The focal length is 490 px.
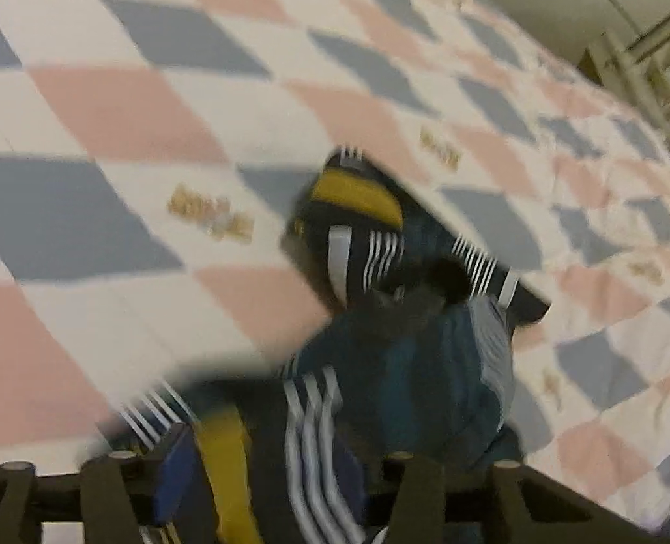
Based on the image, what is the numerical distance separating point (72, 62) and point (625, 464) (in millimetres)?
879

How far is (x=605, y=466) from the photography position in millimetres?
592

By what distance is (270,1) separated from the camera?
594mm

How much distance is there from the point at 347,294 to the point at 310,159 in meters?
0.17

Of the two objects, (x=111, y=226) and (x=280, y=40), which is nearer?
(x=111, y=226)

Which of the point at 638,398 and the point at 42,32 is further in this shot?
the point at 638,398

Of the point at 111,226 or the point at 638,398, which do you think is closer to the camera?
the point at 111,226

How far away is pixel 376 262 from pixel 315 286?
0.06 m

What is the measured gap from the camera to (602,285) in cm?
75.4

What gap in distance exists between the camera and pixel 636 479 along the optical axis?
23.05 inches

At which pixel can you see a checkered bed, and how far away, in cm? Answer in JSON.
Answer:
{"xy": [28, 116], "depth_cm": 36.1}

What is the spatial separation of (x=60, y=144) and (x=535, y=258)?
2.104 ft

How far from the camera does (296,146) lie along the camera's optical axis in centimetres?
50.9

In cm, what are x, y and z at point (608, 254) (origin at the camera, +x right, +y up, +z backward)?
(52.0, 4.4, -81.6)

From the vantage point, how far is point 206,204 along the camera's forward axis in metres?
0.43

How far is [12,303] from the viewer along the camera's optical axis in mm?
291

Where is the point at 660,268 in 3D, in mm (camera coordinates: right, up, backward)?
(619, 22, -768)

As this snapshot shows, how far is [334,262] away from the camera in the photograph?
42.0cm
